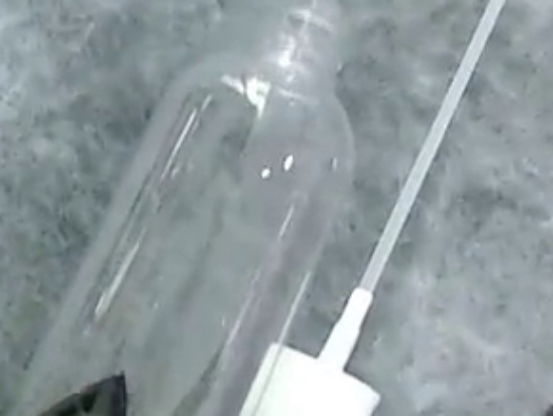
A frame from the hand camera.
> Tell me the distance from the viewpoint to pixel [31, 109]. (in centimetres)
Pixel [31, 109] sits about 18.5 cm away.
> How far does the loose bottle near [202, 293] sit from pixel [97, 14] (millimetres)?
Estimated: 68 mm.
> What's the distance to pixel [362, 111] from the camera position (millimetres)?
Maybe 193 mm.
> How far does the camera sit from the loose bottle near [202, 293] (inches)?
The camera is 7.0 in from the loose bottle near [202, 293].
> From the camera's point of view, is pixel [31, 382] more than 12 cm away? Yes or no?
Yes.
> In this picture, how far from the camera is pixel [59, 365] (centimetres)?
The depth is 17.1 cm.
